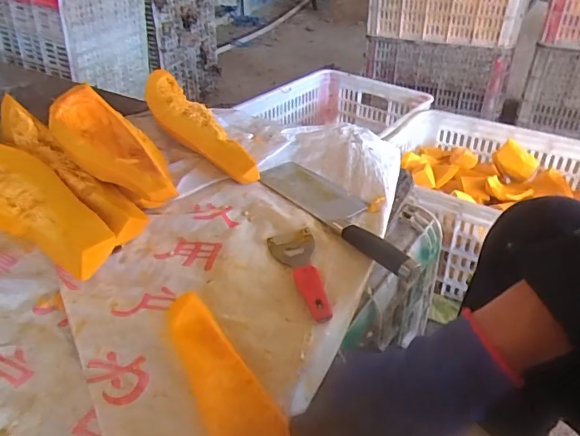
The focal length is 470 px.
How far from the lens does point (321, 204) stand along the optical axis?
2.246 ft

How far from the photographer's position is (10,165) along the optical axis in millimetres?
634

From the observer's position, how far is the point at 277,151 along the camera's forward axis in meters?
0.80

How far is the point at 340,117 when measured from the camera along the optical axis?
1483 mm

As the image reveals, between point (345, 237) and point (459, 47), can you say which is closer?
point (345, 237)

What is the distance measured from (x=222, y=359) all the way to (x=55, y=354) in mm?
177

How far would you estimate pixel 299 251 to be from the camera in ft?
1.95

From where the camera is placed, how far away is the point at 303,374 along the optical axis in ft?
1.52

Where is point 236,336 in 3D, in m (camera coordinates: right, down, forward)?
(-0.055, 0.122, 0.488)

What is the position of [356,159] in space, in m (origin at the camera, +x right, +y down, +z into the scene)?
(0.110, -0.096, 0.773)

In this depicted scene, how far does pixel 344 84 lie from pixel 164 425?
1203 mm

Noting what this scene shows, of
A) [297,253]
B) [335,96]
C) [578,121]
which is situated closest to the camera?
[297,253]

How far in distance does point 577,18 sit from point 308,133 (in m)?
1.18

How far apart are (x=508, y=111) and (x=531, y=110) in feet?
0.53

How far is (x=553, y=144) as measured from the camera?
3.489 feet

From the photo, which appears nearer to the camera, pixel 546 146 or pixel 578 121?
pixel 546 146

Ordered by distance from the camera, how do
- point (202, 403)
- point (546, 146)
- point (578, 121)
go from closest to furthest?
1. point (202, 403)
2. point (546, 146)
3. point (578, 121)

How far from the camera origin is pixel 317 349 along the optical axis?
488 millimetres

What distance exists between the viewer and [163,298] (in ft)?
1.75

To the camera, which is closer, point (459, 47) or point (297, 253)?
point (297, 253)

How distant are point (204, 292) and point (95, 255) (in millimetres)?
128

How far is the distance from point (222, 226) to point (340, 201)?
176 millimetres

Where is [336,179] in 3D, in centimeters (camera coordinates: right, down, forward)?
(7.6, -6.2, 76.0)
